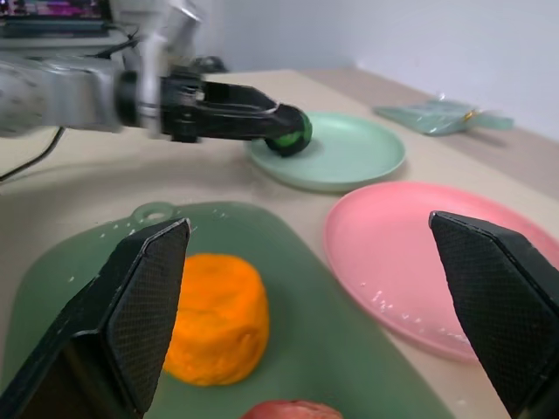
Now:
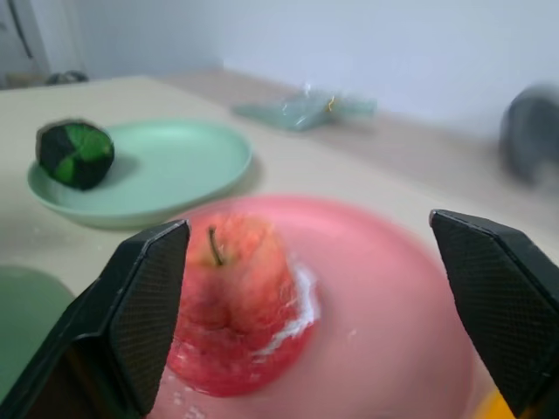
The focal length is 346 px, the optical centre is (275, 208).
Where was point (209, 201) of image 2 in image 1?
[376, 182]
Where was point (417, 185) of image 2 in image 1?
[553, 198]
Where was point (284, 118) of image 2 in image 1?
[423, 123]
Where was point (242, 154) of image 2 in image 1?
[395, 150]
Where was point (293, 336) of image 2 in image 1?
hidden
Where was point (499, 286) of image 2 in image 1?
on the gripper
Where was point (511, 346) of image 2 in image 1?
on the gripper
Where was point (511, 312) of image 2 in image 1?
on the gripper
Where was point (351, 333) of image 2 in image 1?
hidden
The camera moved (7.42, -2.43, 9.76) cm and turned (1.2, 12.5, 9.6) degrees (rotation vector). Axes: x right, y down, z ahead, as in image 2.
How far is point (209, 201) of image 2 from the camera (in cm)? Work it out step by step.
Same point in image 1: (376, 182)
Lens distortion: small
With the camera's turn undone = (376, 182) rotated by (-1.2, -12.5, -9.6) degrees = (293, 180)
Shift in x = 293 − 209 = 84 px
Pixels from centre = 293 − 275 = 18 px
Depth = (focal length × move right − pixels from centre × move ahead) ÷ shift = (346 × 7.42 − 18 × 9.76) ÷ 84 = (2567.32 − 175.68) ÷ 84 = 2391.64 ÷ 84 = 28.5 cm
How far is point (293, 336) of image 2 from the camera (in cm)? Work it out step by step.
Same point in image 1: hidden, so can't triangulate
Estimated depth ≈ 15.9 cm
